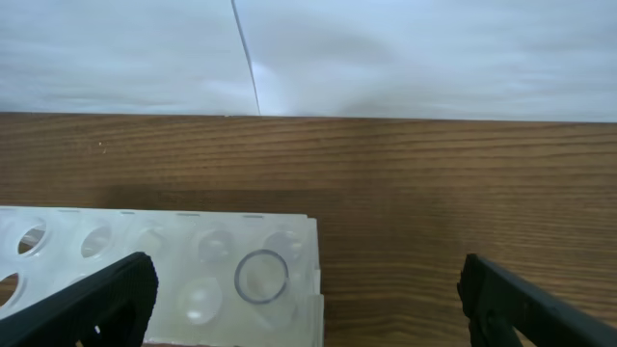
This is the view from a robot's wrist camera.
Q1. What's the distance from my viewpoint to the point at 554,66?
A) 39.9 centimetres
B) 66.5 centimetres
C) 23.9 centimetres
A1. C

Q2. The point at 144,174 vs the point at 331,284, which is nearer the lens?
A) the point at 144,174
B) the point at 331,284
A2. B

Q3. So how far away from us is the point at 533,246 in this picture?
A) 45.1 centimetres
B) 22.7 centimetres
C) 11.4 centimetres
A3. B

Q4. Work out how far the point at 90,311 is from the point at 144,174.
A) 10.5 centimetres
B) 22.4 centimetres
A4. B

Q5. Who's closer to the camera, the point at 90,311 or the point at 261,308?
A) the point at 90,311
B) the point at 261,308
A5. A

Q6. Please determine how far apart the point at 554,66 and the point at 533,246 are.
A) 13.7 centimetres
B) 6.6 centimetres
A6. A

